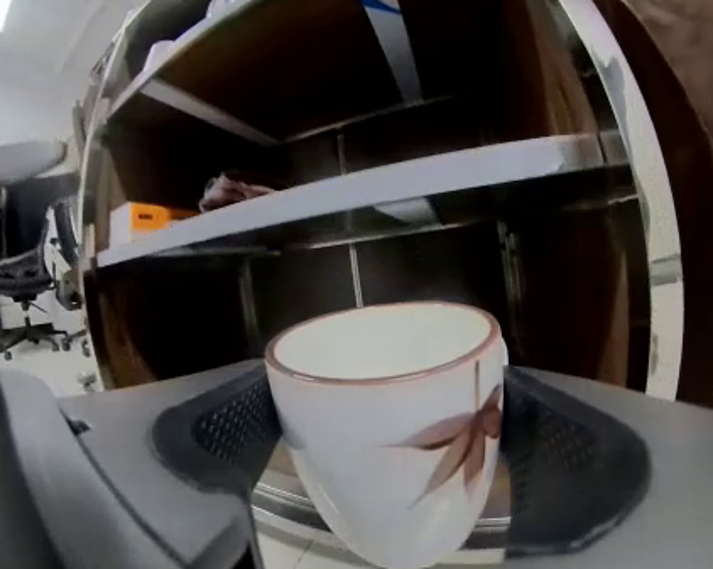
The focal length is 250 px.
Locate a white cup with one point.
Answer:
(397, 431)

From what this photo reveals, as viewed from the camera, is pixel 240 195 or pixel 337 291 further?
pixel 337 291

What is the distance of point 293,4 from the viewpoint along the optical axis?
0.214 m

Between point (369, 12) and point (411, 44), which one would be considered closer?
point (369, 12)

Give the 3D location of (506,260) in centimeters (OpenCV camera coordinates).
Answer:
(33.8, -4.4, 52.0)

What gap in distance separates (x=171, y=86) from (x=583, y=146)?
23.85 inches

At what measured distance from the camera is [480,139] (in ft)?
1.560

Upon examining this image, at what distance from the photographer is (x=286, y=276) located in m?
0.734

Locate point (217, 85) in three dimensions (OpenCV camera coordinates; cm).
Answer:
(-27.6, -35.3, 36.4)

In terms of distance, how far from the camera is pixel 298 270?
71.6cm

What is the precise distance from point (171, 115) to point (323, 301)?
0.578 metres

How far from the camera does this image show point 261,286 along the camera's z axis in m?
0.774

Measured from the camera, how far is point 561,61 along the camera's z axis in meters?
0.118

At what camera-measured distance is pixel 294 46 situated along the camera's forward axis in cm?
30.0

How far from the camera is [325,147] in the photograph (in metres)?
0.616

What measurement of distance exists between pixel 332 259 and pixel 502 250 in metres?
0.423

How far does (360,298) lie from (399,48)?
21.93 inches

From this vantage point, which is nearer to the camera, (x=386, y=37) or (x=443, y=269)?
(x=386, y=37)
